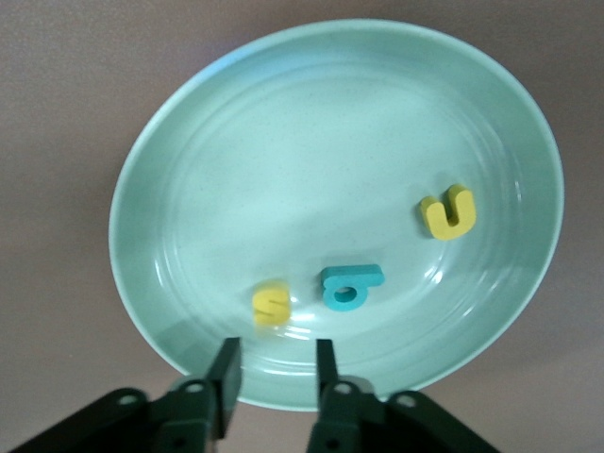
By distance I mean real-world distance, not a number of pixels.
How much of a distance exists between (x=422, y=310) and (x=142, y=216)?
0.155 m

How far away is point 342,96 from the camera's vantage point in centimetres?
15.0

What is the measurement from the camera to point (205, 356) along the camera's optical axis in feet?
0.635

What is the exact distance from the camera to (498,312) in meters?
0.192

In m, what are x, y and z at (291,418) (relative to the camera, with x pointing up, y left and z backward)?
(-0.134, 0.009, -0.256)

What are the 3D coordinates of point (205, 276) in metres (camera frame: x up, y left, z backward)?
(-0.025, 0.050, -0.185)

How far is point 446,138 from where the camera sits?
0.162 metres

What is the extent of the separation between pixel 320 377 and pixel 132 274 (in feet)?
0.306

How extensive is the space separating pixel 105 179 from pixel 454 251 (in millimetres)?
173

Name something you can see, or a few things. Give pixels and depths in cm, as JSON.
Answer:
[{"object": "green plate", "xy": [190, 114], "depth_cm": 13.5}]

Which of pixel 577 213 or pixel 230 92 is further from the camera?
pixel 577 213

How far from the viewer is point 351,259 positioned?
190 mm

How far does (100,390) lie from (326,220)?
0.179m

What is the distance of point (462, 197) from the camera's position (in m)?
0.171

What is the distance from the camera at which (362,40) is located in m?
0.126

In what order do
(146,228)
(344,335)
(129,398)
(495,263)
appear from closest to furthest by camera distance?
(129,398) → (146,228) → (495,263) → (344,335)

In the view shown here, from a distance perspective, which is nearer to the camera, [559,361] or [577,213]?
[577,213]

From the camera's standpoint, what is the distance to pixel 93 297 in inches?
7.52
